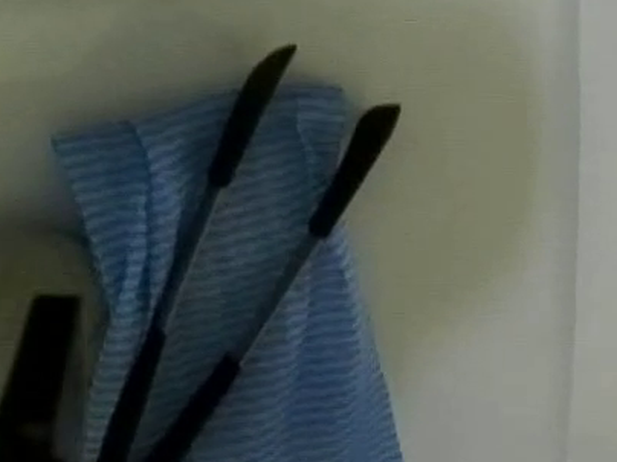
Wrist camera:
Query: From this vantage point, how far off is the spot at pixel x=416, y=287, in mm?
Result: About 588 mm
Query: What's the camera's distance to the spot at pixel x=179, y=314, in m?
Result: About 0.522 m
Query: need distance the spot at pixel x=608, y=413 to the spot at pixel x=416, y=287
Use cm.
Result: About 14.4 cm
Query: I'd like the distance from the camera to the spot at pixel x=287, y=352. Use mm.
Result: About 545 mm
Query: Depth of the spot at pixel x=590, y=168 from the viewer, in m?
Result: About 0.596 m
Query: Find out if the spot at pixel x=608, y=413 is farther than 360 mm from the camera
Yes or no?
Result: Yes
